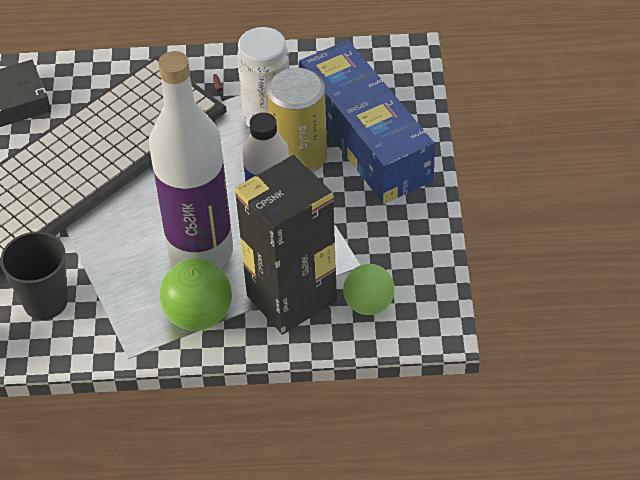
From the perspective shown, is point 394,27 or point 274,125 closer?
point 274,125

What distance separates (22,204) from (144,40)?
4.752 ft

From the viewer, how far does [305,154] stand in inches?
71.83

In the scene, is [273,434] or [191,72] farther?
[273,434]

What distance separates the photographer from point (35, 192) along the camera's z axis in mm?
1830

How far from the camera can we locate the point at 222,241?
5.725 ft

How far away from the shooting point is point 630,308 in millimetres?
2759

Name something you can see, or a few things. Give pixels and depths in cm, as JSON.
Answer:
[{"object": "box", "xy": [287, 243], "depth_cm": 160.0}, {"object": "can", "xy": [300, 114], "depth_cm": 177.0}]

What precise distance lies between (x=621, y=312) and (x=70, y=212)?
1.26 meters

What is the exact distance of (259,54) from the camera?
71.08 inches

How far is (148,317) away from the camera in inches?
68.21

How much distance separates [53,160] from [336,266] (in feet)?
1.22

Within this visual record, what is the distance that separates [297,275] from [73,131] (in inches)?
15.95

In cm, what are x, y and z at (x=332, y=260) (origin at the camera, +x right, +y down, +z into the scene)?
(1.3, 2.2, 167.6)

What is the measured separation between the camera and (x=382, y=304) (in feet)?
5.56

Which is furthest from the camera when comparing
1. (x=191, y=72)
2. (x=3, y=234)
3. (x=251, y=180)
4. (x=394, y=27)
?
(x=394, y=27)

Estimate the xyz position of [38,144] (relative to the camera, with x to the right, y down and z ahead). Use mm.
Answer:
(-340, -115, 1878)

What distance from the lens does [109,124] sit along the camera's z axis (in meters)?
1.90
